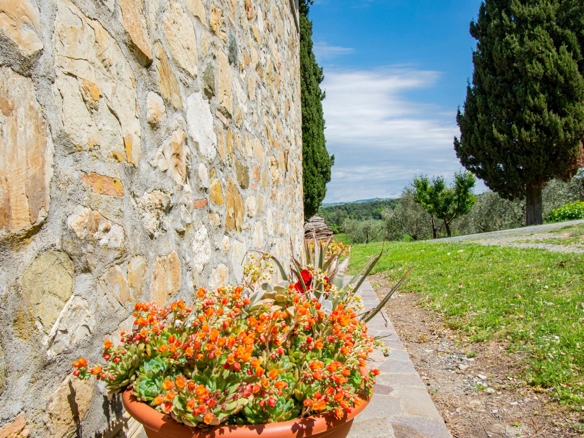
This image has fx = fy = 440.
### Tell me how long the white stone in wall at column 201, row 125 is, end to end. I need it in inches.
8.8 inches

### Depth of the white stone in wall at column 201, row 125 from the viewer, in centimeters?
138.8 centimeters

